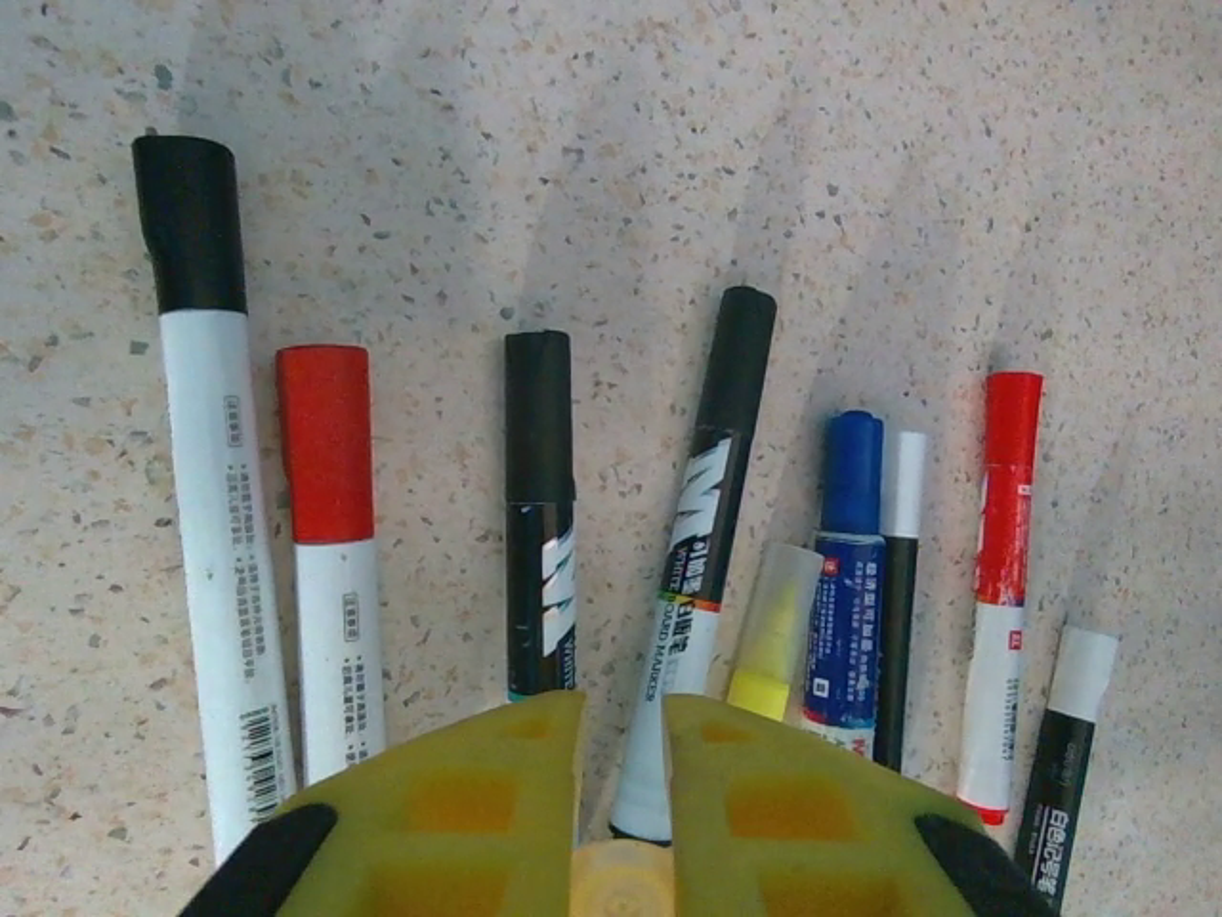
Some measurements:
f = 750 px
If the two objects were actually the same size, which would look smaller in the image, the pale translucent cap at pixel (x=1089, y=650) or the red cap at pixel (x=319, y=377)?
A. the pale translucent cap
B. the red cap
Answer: A
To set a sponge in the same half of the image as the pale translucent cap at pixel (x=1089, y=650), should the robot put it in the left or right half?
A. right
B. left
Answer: A
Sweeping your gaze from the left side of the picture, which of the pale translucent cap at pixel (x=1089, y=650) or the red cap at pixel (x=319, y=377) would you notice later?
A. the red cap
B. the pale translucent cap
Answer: B
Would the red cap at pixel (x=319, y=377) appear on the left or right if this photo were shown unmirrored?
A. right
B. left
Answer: B
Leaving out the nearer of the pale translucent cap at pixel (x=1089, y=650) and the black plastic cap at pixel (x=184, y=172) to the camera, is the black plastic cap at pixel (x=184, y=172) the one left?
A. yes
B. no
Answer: B
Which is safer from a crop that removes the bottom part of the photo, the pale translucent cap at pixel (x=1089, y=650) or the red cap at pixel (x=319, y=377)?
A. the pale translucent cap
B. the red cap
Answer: B
